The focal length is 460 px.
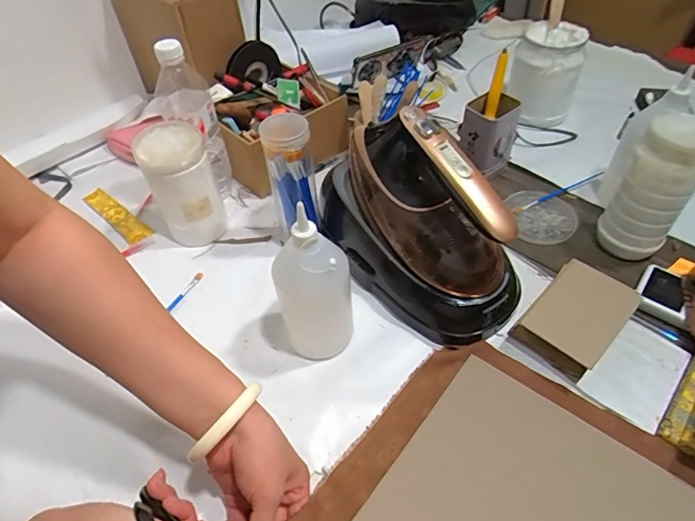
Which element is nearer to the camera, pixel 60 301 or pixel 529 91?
pixel 60 301

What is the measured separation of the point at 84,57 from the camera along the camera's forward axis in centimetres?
78.6

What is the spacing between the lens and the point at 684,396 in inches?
18.96

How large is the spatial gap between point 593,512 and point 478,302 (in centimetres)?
22.4

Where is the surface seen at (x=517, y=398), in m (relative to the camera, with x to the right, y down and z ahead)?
(0.182, 0.148, 0.494)

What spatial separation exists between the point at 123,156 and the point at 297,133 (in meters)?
0.43

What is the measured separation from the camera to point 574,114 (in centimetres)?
83.5

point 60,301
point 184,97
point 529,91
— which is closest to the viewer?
point 60,301

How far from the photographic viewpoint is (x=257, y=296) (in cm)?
63.2

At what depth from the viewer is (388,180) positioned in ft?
1.76

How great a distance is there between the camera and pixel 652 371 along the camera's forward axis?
0.51 metres

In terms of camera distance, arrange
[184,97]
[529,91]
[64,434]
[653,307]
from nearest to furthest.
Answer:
[64,434], [653,307], [184,97], [529,91]

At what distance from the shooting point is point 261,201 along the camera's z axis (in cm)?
72.7

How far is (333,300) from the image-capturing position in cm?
49.4

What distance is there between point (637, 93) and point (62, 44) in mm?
1084

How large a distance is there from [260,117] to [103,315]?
0.48 metres

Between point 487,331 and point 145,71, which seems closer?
point 487,331

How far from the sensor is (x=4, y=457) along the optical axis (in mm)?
478

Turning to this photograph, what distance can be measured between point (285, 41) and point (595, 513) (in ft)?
2.69

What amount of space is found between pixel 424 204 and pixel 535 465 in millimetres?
292

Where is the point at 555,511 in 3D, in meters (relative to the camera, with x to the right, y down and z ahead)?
(0.194, 0.234, 0.428)

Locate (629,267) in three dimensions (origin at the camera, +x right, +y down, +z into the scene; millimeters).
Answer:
(382, 10, 623)
